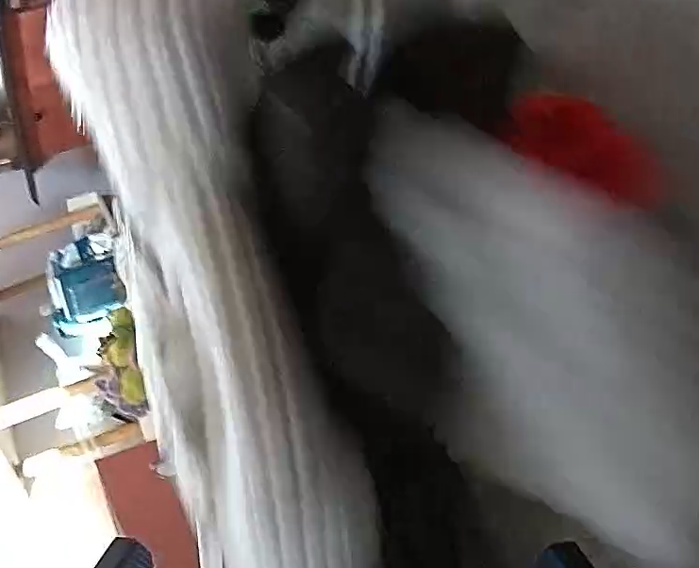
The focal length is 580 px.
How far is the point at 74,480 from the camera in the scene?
0.85 meters

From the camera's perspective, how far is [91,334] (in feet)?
3.15

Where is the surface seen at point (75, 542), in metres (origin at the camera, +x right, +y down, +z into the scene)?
(-0.426, 0.385, 0.758)

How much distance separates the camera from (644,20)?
8.9 cm

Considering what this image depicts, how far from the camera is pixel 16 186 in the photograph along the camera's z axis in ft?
4.73

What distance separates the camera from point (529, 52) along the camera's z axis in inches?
4.57

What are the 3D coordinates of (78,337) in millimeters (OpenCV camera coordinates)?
(-486, 83, 961)

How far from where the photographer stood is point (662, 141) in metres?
0.10

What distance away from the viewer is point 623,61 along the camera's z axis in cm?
9.7

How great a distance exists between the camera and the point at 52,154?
1.34 m
